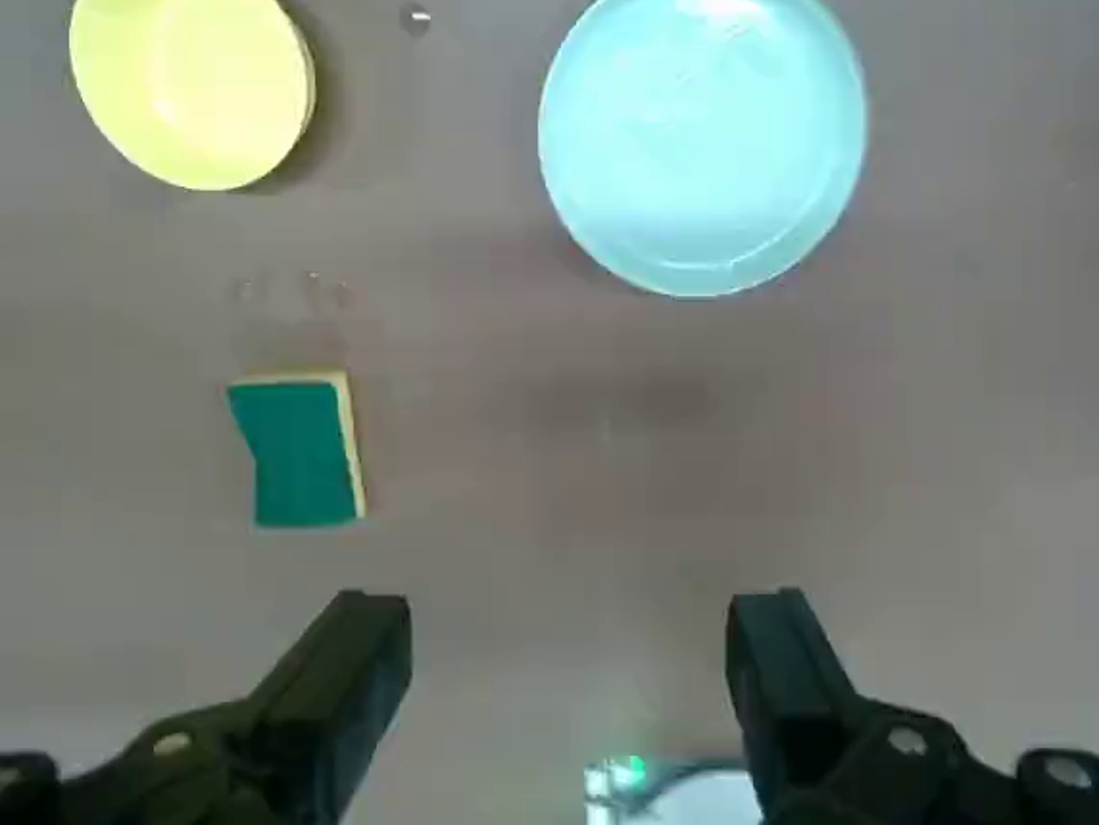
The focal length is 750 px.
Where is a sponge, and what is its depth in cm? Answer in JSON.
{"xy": [296, 416], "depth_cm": 46.2}
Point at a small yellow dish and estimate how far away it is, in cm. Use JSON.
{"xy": [195, 74], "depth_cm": 41.3}
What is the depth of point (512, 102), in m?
0.428
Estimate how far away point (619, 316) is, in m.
0.472
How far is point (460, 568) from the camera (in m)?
0.538
